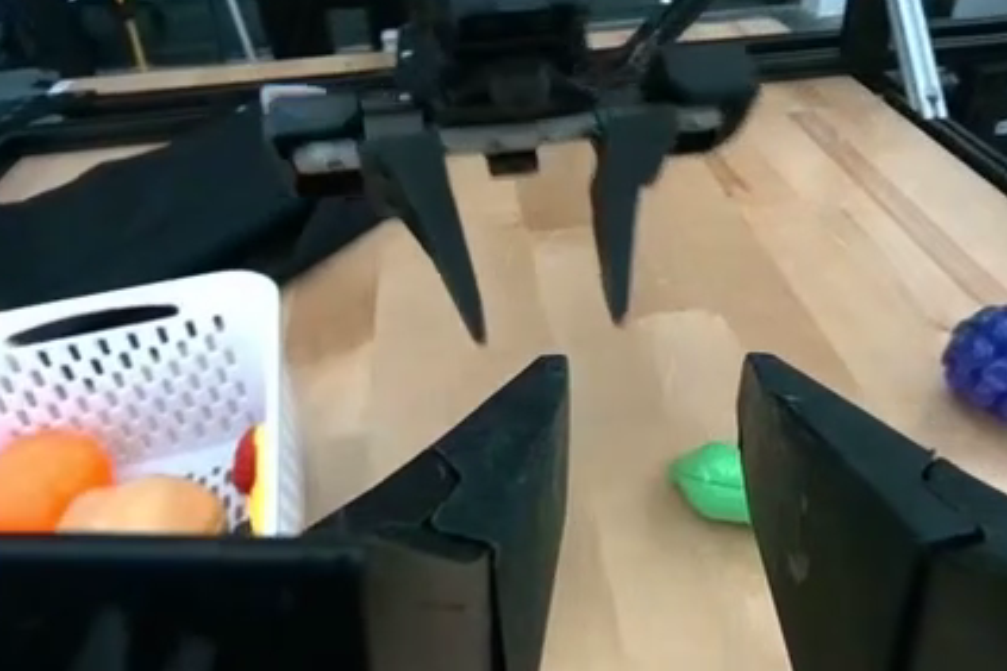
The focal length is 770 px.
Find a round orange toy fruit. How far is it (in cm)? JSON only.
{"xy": [15, 491], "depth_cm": 28.4}
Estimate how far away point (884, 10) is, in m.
0.678
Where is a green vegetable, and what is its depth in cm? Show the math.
Position in the image: (708, 469)
Edge pixels: (702, 446), (712, 519)
Apparent size = √((712 − 702)² + (519 − 446)²) = 74 px
Real size ≈ 2.8 cm
Depth = focal length × real size / apparent size = 770 × 2.8 / 74 = 29.1 cm
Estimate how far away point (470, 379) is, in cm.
38.8
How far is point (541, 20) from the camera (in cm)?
25.4
